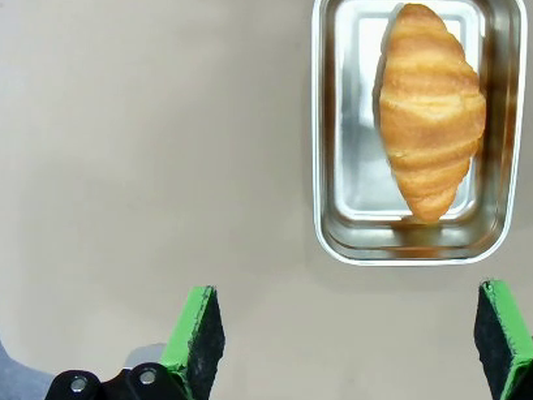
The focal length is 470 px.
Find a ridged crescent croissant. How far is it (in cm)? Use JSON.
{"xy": [433, 107], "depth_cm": 28.0}
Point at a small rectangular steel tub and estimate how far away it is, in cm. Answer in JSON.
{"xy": [364, 223], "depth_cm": 35.0}
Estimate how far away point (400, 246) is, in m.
0.334
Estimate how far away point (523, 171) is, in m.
0.335
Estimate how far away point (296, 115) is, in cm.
32.8
